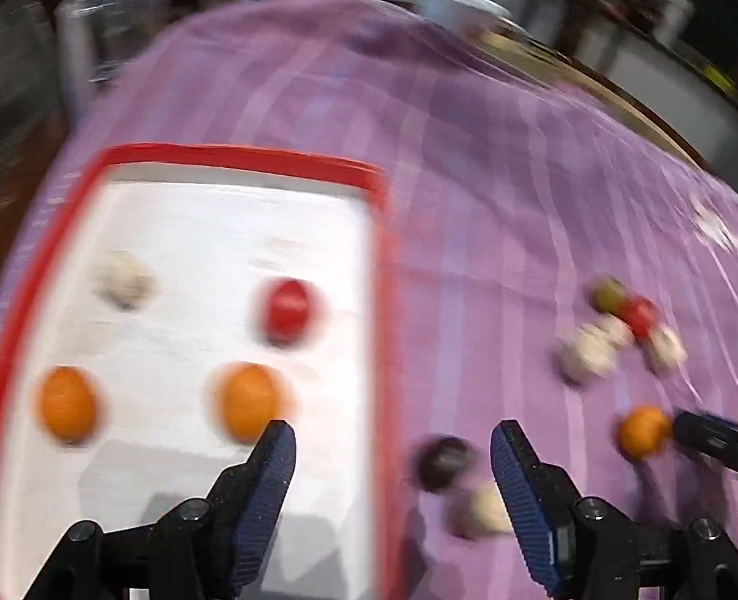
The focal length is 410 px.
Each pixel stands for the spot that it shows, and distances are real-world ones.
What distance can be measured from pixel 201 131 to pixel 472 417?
276mm

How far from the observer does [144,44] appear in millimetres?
362

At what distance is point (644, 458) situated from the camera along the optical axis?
0.666 ft

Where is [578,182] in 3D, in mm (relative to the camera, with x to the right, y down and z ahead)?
(206, -120, 356)

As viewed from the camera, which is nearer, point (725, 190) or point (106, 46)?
point (106, 46)

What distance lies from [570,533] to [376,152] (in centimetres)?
28.5

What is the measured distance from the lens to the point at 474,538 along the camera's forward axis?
166 millimetres

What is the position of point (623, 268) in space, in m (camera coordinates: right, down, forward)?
(0.216, -0.029, 0.298)

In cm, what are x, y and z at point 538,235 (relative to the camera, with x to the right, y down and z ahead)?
(13.0, -5.1, 29.3)

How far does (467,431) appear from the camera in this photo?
19.9cm

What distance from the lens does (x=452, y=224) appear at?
0.911 ft

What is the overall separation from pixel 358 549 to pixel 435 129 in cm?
32.7

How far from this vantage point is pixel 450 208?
0.28 meters

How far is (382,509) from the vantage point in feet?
0.56

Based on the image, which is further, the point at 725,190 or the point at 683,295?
the point at 725,190

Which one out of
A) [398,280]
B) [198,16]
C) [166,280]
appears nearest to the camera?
[166,280]

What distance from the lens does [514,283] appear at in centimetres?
26.0

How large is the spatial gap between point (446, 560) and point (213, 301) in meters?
0.18

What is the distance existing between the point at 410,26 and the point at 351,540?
46.8cm

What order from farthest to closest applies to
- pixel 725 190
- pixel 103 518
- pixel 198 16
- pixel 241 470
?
pixel 725 190 > pixel 198 16 > pixel 103 518 > pixel 241 470

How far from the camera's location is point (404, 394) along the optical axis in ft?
0.67

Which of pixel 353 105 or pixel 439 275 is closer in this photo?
pixel 439 275

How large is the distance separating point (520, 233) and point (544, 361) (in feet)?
0.34
